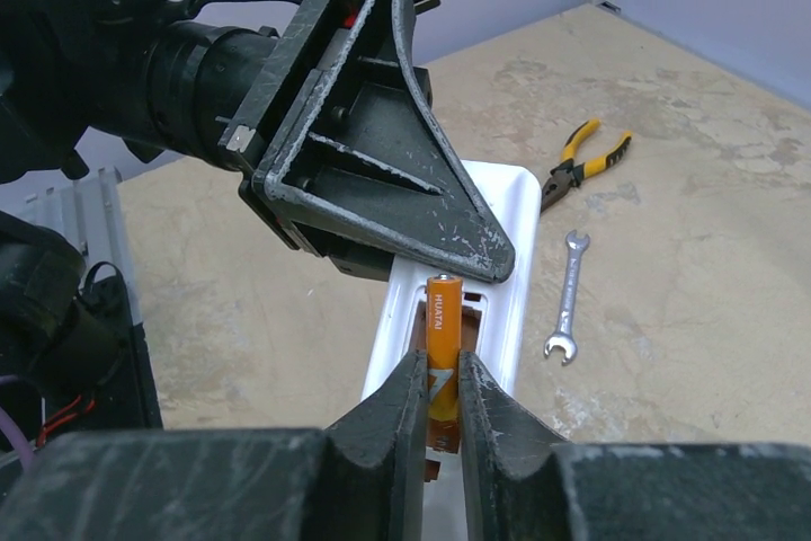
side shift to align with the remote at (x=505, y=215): right: 2.1 centimetres
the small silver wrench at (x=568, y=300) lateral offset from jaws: right: 9.9 centimetres
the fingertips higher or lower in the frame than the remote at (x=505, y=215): lower
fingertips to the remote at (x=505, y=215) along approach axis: 5.2 centimetres
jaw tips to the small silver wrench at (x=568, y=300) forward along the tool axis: 18.1 centimetres
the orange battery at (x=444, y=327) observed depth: 13.9 centimetres
